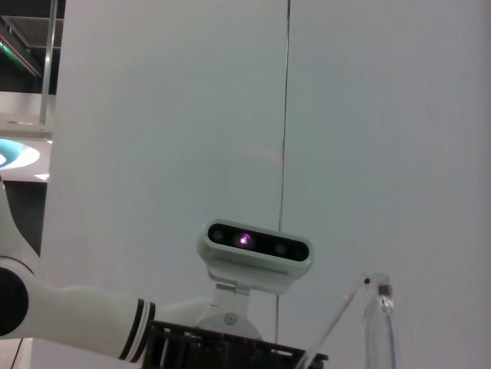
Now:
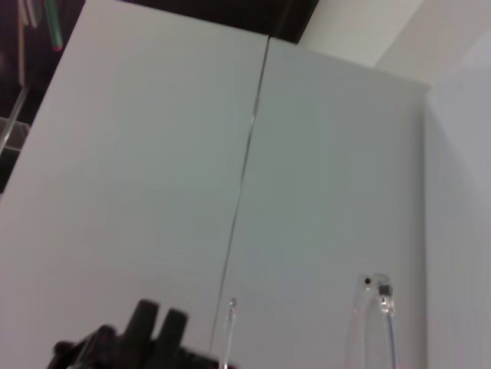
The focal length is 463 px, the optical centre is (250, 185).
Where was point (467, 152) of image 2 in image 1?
out of view
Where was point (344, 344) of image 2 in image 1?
[420, 189]
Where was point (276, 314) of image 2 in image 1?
[346, 170]
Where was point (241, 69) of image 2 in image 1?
out of view
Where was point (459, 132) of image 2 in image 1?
out of view
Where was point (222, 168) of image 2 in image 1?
[268, 26]
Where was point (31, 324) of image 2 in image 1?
[118, 209]
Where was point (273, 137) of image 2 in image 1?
out of view
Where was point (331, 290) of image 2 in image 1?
[402, 137]
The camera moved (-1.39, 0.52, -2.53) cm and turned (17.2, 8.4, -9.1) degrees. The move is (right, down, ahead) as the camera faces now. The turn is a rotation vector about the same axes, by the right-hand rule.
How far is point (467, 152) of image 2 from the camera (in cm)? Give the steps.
In image 1: out of view, so can't triangulate
Depth ≈ 79.9 cm
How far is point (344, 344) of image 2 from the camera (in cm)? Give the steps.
In image 1: (420, 189)
Lens distortion: small
Corrected for the turn = (420, 189) rotated by (-17.2, -8.4, 9.1) degrees = (340, 352)
Disparity in y = 352 − 344 = 8 px, too small to triangulate
Depth ≈ 79.3 cm
